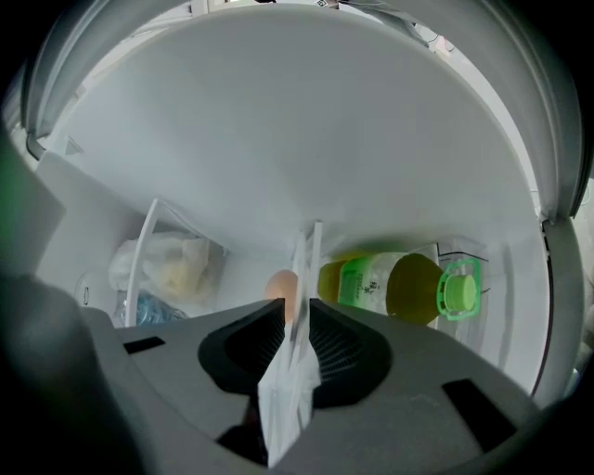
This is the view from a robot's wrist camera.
I'd like the distance from the camera to the egg @ <281, 291>. No need to be exact. Tell me briefly. -> In this image, the depth of the egg @ <281, 291> is roughly 135mm.
I'd like the distance from the camera to the plastic bag @ <167, 263>. No need to be exact. Tell me briefly. -> In this image, the depth of the plastic bag @ <167, 263> is roughly 203mm.
I'd like the distance from the camera to the green tea bottle @ <391, 288>. No need to be exact. Tell me briefly. -> In this image, the depth of the green tea bottle @ <391, 288> is roughly 117mm.
